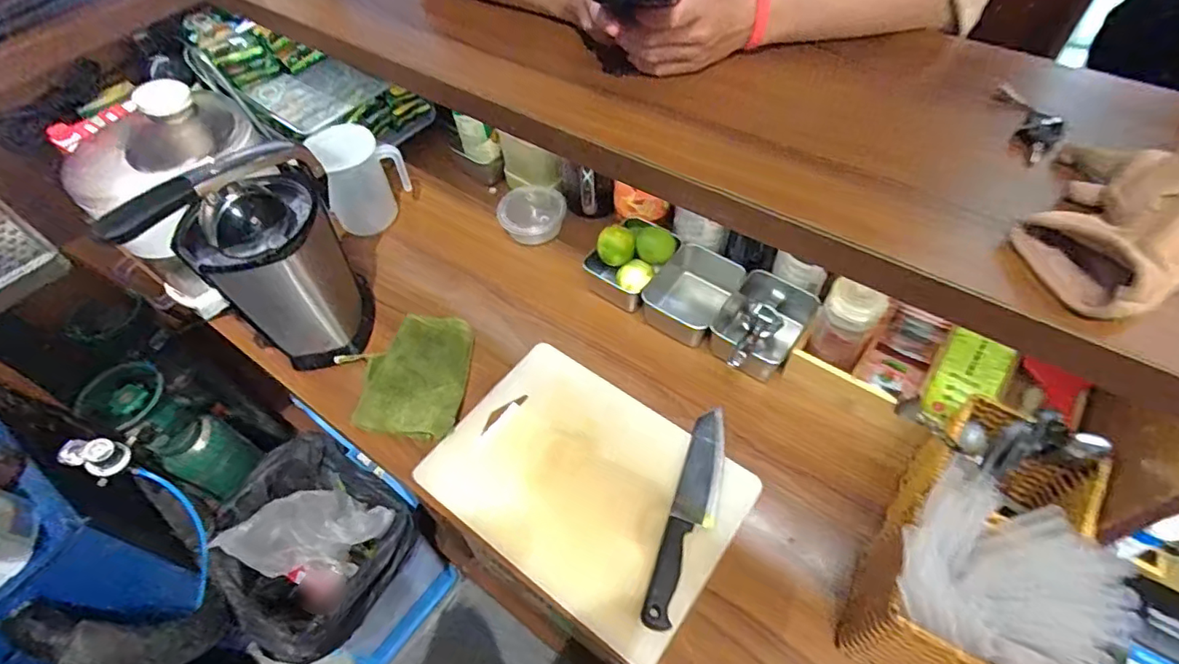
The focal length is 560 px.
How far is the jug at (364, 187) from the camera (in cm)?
93.8
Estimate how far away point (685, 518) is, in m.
0.63
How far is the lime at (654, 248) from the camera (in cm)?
81.7
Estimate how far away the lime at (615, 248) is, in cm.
82.5
